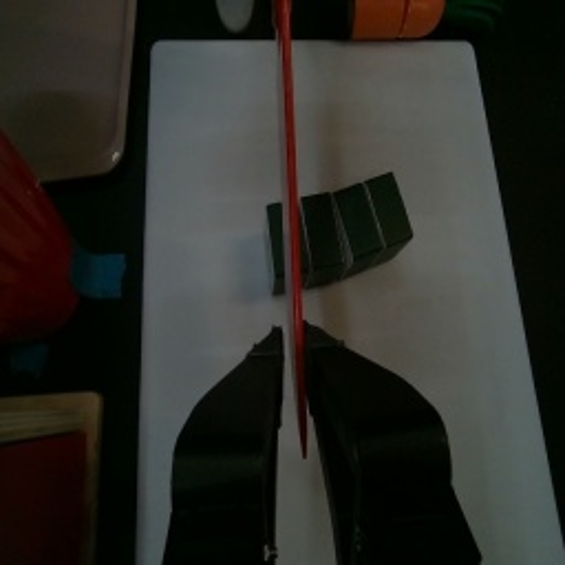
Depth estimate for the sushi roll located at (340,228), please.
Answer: 19.3 centimeters
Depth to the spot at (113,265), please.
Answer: 22.6 centimeters
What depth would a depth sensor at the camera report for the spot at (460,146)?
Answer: 24.7 centimeters
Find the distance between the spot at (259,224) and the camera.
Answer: 22.9 centimeters
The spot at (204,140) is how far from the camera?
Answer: 24.3 centimeters
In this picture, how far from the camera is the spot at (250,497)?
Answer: 7.0 centimeters
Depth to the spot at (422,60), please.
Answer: 26.5 centimeters
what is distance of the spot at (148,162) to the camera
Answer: 24.1 centimeters
